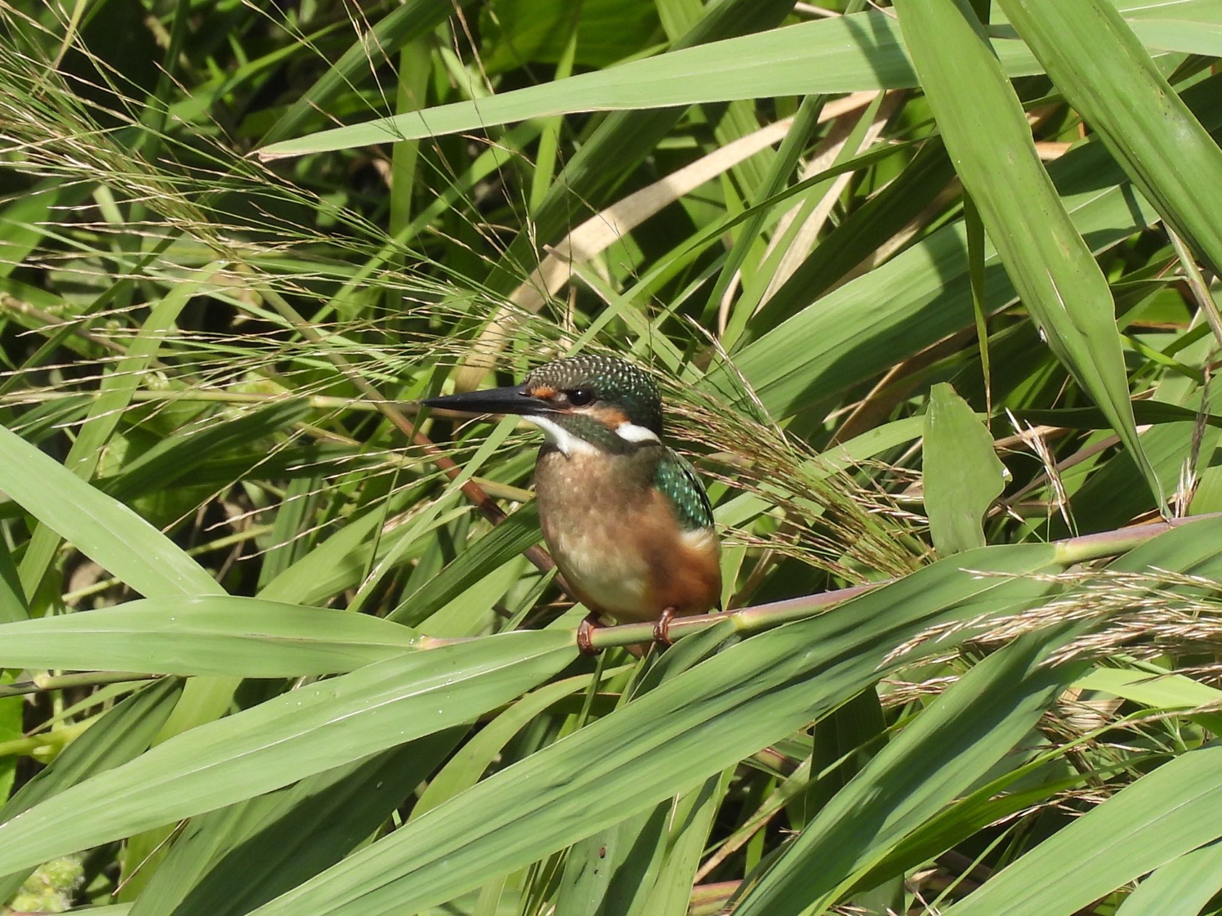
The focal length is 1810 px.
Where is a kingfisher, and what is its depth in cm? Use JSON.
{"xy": [611, 491], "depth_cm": 63.3}
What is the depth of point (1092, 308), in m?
0.482
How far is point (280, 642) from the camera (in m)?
0.499
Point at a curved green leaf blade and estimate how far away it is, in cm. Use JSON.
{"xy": [957, 473], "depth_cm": 50.7}
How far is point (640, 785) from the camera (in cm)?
48.3
